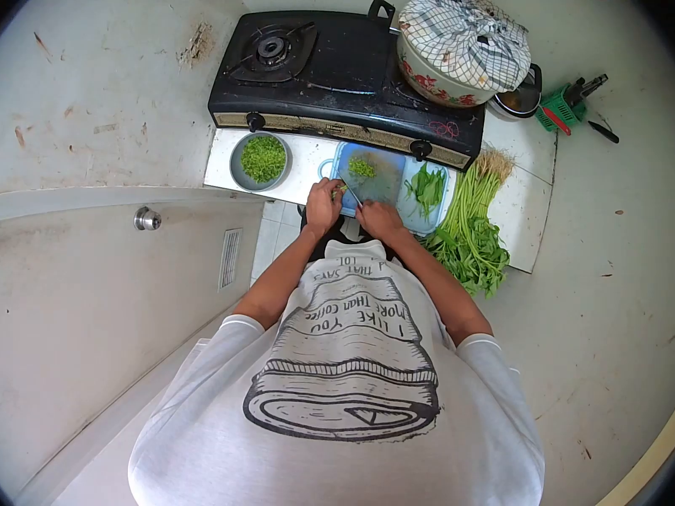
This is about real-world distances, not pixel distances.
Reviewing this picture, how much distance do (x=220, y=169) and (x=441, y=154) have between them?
2.047ft

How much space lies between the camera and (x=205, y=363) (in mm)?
253

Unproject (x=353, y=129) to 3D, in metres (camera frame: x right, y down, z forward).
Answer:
(0.039, -0.296, 0.574)

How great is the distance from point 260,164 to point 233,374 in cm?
55.3

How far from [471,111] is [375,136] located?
0.832 feet

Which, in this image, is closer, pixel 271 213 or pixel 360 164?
pixel 360 164

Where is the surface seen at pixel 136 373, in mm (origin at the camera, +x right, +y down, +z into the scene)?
(-679, 402, 608)

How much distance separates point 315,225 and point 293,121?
0.278 metres

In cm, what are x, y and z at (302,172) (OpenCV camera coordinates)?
(-9.5, -22.3, 68.7)

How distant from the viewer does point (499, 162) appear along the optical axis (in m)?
0.586

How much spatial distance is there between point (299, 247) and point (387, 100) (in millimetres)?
391

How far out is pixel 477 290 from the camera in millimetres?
691

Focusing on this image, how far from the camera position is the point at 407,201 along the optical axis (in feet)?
2.180

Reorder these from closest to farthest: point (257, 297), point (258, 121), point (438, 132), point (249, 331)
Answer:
point (249, 331)
point (257, 297)
point (438, 132)
point (258, 121)

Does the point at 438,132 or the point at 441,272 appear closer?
the point at 441,272

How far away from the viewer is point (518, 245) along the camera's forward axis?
66.1 centimetres

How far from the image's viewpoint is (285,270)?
46.4cm

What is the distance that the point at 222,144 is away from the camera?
2.245 ft

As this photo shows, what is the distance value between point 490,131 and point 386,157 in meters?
0.343

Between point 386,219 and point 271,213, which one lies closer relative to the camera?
point 386,219

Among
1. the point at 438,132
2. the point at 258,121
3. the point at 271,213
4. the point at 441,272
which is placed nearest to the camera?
the point at 441,272

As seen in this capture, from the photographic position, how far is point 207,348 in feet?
0.949

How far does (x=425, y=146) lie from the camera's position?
1.832 feet
